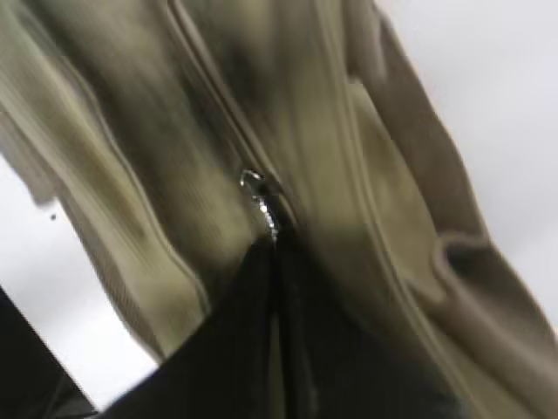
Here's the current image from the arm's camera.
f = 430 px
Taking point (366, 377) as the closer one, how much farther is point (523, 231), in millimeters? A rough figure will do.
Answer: Point (523, 231) sits 214 mm further back.
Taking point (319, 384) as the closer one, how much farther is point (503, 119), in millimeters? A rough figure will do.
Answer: Point (503, 119) sits 207 mm further back.
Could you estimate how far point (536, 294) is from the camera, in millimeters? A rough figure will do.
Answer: Somewhere near 281 mm.
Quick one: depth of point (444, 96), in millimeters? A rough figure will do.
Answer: About 268 mm from the camera.
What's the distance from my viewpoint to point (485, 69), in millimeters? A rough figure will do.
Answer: 266 mm from the camera.
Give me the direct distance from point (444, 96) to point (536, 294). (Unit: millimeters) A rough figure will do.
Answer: approx 143 mm
